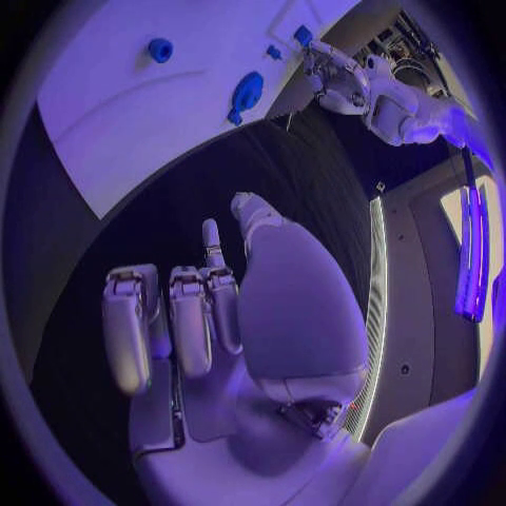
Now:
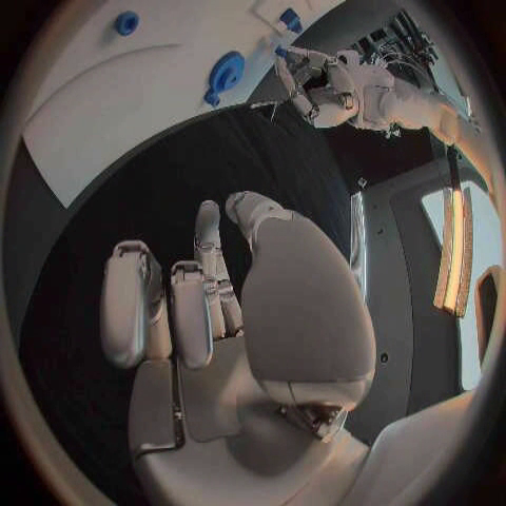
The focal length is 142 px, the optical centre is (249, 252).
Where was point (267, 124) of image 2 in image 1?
[284, 136]
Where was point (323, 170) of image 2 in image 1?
[340, 177]
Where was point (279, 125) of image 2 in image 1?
[296, 136]
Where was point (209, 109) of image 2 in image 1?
[232, 127]
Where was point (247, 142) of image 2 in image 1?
[265, 155]
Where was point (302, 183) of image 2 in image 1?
[320, 192]
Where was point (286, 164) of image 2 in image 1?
[304, 174]
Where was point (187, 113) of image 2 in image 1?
[212, 132]
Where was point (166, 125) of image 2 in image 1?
[193, 145]
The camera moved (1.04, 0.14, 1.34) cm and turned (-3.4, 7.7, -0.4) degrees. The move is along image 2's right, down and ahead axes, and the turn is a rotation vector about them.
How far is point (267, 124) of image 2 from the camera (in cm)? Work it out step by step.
Match in image 1: (284, 136)
Lens distortion: too large to triangulate
Depth ≈ 94.0 cm
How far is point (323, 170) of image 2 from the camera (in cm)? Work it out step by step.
Match in image 1: (340, 177)
Lens distortion: too large to triangulate
Depth ≈ 148.3 cm
